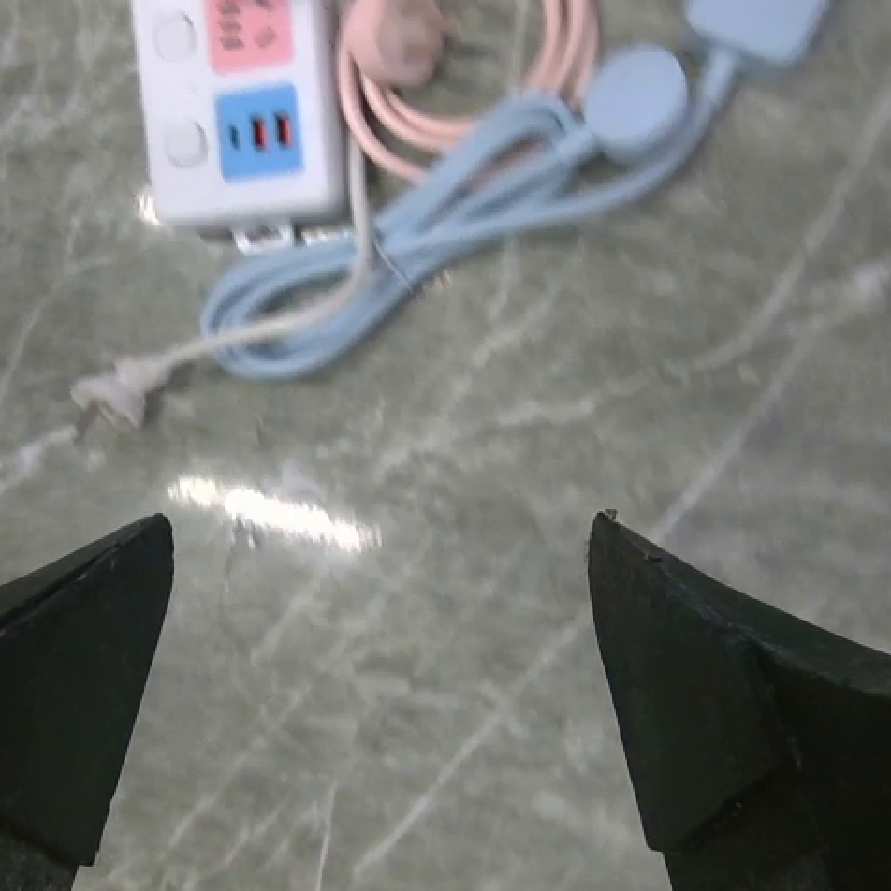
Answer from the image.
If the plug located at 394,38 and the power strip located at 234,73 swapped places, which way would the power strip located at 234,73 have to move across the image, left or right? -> right
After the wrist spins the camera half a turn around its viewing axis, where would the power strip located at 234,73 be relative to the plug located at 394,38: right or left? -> right
